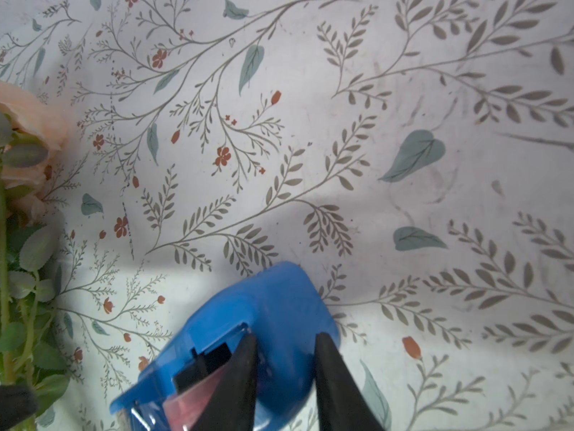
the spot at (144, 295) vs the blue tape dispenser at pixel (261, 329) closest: The blue tape dispenser at pixel (261, 329).
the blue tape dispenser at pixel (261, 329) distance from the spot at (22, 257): 23.3 centimetres.
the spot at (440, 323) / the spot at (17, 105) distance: 33.5 centimetres.
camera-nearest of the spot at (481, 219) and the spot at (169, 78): The spot at (481, 219).
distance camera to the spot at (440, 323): 11.4 centimetres.
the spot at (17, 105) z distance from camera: 19.7 centimetres.
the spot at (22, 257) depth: 19.8 centimetres.
